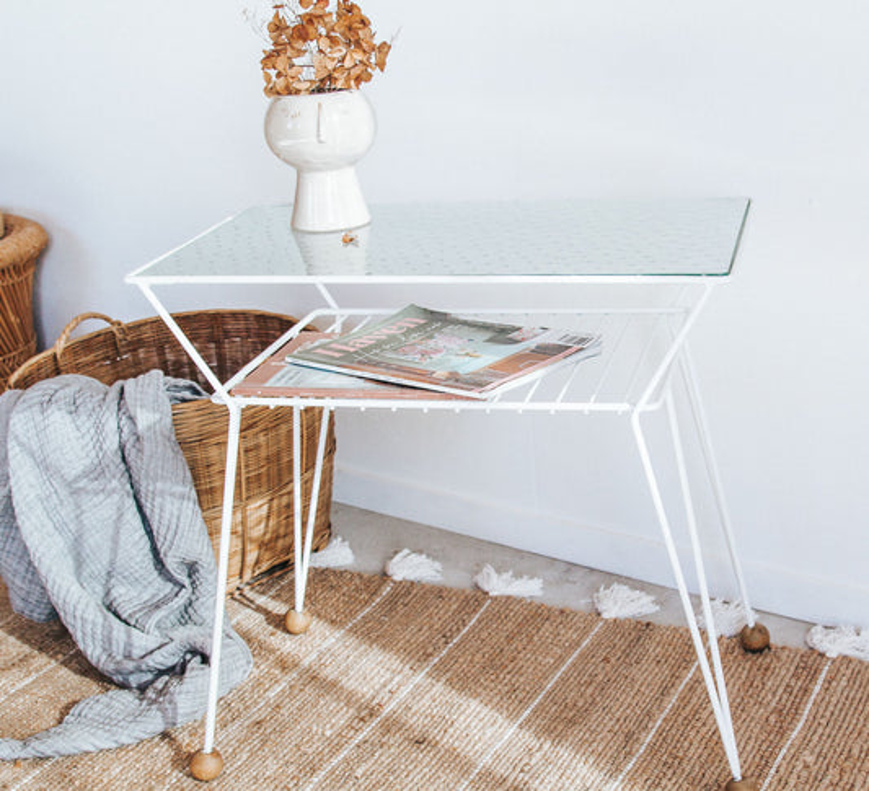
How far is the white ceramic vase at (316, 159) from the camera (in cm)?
142.0
